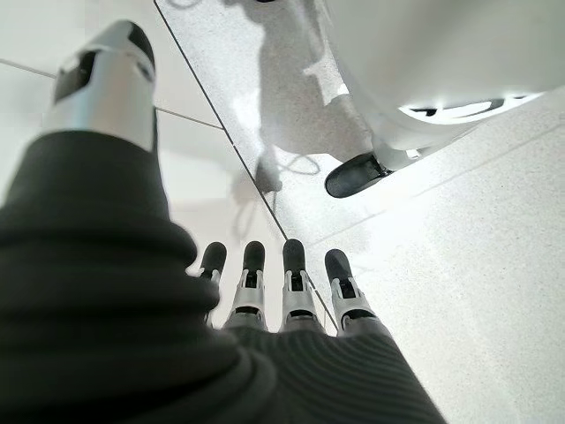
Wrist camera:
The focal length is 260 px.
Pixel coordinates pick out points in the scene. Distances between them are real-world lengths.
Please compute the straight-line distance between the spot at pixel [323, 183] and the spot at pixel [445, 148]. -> The distance is about 22.8 cm.
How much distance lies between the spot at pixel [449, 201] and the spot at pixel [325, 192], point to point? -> Best guess: 23.1 cm.
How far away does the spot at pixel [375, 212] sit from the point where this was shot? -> Approximately 53.5 cm.
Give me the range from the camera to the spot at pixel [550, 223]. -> I'd estimate 46.5 cm.
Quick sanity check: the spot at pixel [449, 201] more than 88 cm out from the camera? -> no
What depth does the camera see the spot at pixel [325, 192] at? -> It's 55.0 cm away.
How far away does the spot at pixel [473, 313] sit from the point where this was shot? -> Around 51.9 cm.
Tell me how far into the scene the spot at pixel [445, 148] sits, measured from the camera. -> About 49.0 cm.
